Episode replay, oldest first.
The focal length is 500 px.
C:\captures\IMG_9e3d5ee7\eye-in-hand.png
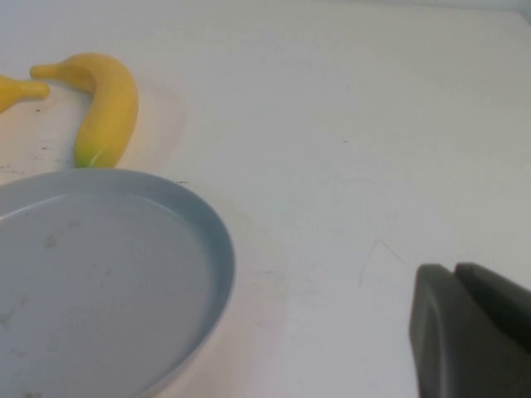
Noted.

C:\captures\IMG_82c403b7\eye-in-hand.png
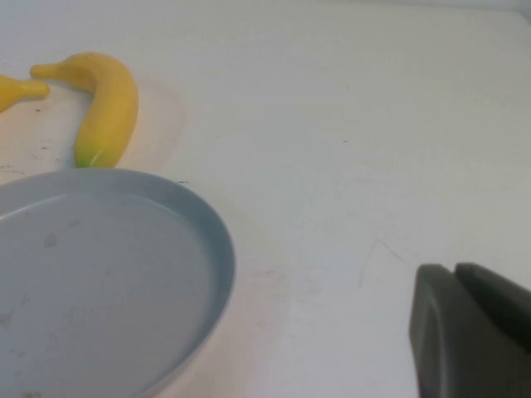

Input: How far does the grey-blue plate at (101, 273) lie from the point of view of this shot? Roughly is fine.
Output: About 319 millimetres
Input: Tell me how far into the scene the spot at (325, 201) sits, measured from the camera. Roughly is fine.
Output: About 393 millimetres
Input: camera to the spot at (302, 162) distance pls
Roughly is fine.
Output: About 429 millimetres
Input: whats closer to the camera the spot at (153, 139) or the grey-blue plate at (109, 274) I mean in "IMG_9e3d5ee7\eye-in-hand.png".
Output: The grey-blue plate at (109, 274)
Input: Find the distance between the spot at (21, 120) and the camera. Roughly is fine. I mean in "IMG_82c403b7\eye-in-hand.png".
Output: About 443 millimetres
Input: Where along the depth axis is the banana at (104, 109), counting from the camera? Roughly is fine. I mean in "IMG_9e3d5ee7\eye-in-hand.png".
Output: About 400 millimetres
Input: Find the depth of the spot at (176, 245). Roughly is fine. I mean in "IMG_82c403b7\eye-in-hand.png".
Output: About 339 millimetres
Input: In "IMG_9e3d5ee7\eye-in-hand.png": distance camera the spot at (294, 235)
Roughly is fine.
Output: About 363 millimetres
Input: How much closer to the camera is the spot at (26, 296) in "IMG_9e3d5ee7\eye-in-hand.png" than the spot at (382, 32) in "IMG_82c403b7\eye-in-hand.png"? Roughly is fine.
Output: 353 millimetres
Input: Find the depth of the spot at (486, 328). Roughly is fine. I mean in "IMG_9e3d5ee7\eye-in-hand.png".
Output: About 85 millimetres
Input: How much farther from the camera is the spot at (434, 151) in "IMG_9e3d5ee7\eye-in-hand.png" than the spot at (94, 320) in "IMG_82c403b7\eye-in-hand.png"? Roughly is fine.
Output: 162 millimetres
